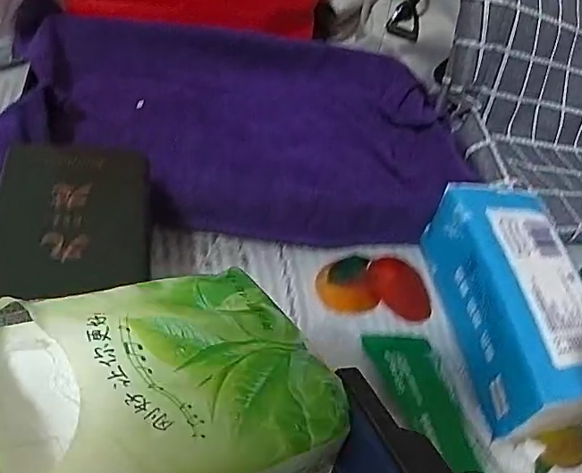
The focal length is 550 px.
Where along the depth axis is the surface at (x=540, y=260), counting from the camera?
33.1 cm
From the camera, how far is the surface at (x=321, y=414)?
9.9 cm
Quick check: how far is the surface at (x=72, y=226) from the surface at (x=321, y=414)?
17.7 cm
